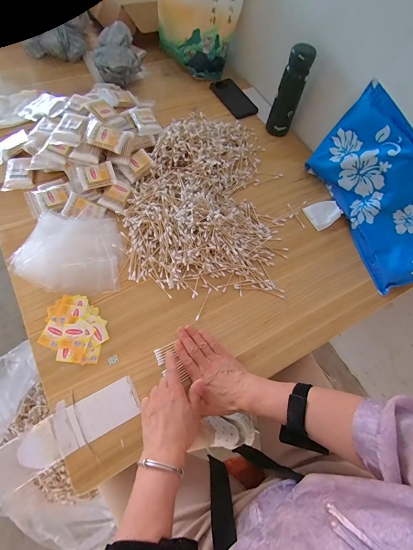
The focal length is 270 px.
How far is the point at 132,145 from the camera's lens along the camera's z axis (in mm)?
585

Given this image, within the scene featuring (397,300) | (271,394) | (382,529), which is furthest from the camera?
(397,300)

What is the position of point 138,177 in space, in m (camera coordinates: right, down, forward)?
(-0.150, -0.217, 0.593)

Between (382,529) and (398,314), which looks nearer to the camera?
(382,529)

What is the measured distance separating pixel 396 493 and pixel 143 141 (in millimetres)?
689

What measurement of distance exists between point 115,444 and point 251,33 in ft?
3.171

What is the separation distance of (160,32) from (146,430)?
978mm

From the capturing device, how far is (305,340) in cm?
50.2

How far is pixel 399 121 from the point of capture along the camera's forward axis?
18.38 inches

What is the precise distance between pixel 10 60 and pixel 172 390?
121.7 centimetres

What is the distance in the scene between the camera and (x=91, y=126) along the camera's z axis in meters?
0.566

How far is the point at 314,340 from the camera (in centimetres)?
50.3

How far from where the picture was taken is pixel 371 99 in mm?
504

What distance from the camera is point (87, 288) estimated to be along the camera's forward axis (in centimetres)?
50.0

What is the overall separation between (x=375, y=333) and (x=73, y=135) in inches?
34.45

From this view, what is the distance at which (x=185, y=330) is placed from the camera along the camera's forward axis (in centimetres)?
47.8

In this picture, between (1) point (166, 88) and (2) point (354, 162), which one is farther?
(1) point (166, 88)

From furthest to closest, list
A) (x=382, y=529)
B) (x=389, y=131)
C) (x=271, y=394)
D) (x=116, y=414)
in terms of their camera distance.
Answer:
(x=389, y=131), (x=116, y=414), (x=271, y=394), (x=382, y=529)

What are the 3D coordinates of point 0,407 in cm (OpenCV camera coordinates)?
(-52.7, 33.9, 68.3)

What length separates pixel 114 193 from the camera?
1.863 feet

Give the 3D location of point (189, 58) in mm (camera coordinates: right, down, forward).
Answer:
(-47, -596, 734)

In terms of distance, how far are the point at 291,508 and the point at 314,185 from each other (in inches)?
23.72

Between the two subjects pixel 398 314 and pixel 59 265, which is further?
pixel 398 314
